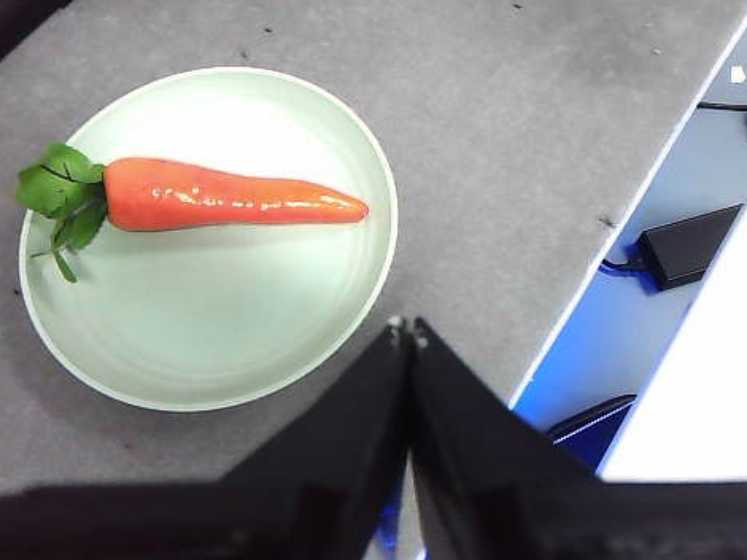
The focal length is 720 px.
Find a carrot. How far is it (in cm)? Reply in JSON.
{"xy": [229, 198], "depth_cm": 39.1}
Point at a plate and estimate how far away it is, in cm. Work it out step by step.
Location: (207, 245)
Edge pixels: (121, 399), (300, 80)
Size in pixels = √((300 − 121)² + (399 − 80)²) = 366 px
Physical size ≈ 19.7 cm
Depth = focal length × physical size / size in pixels = 720 × 19.7 / 366 = 38.8 cm
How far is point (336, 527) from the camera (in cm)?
7.0
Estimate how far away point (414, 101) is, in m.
0.45
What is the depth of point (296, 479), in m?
0.08
